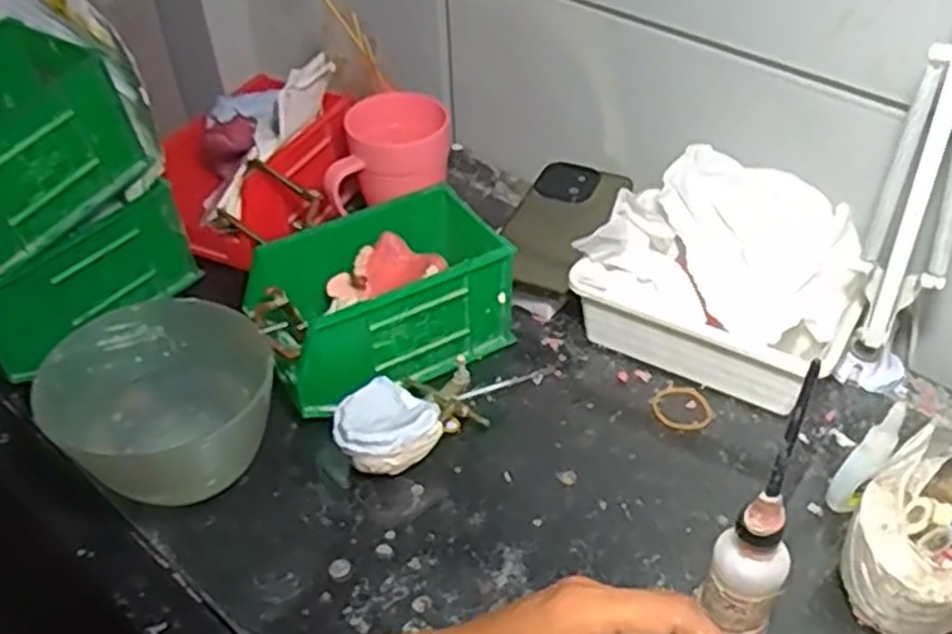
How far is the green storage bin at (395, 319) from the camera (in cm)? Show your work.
Endpoints: (273, 338), (514, 250)
Real span ≈ 18.2 cm
Span in pixels = sqrt((514 - 273)^2 + (338 - 250)^2) = 257 px
Focal length ≈ 840 px
Depth = focal length * real span / span in pixels = 840 * 18.2 / 257 = 59.5 cm
